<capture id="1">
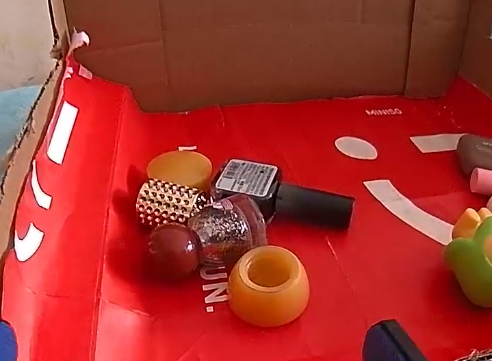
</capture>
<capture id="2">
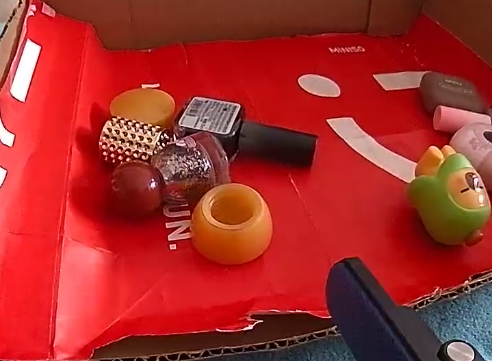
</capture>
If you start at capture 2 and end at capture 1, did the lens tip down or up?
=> up
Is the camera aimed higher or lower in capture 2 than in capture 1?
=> lower
